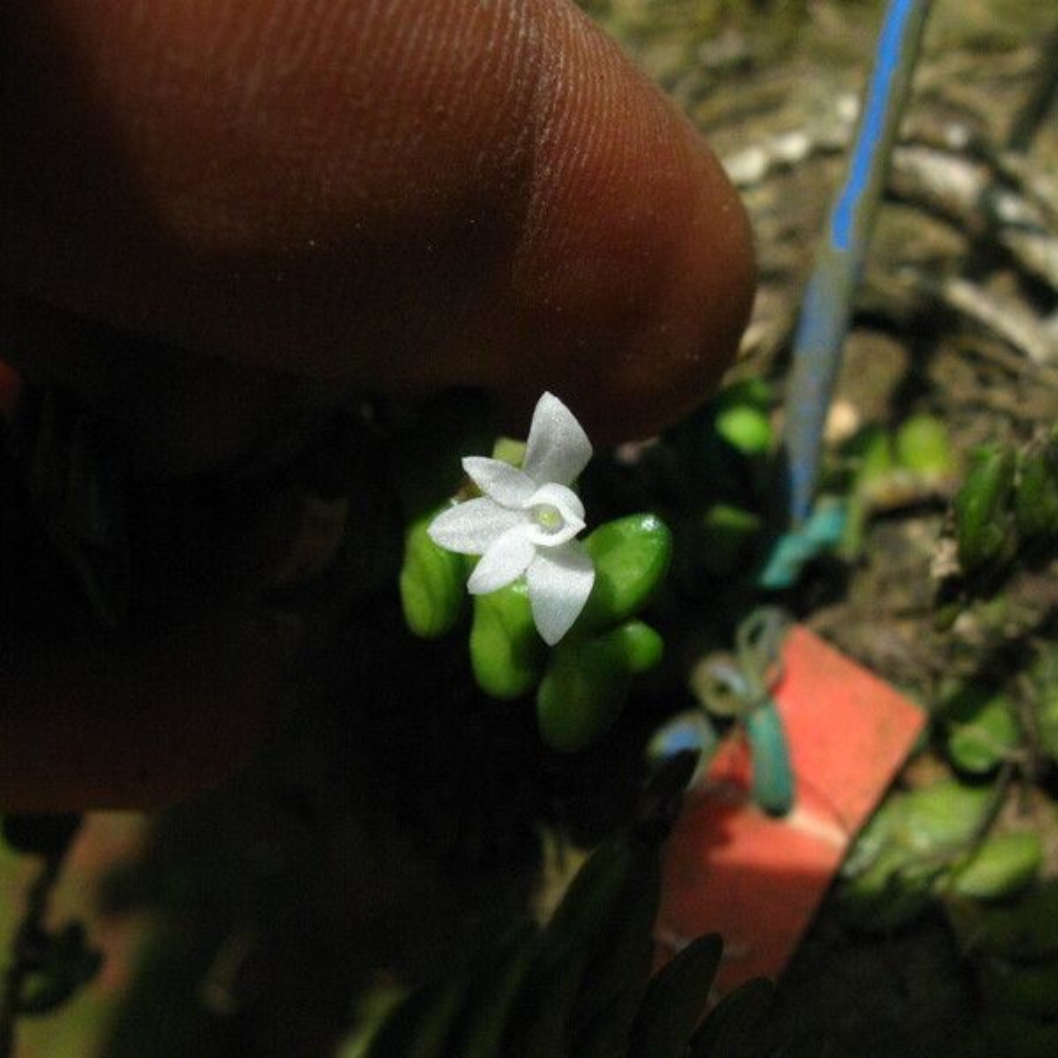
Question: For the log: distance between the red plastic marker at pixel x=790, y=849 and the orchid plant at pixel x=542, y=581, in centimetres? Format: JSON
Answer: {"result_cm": 4.1}

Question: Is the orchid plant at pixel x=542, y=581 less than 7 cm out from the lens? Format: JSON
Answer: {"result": false}

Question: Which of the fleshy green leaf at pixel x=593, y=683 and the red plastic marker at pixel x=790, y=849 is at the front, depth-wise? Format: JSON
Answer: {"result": "fleshy green leaf"}

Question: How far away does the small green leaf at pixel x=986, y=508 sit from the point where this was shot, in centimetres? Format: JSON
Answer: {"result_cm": 11.3}

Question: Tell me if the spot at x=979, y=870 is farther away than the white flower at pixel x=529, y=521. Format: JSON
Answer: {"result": true}

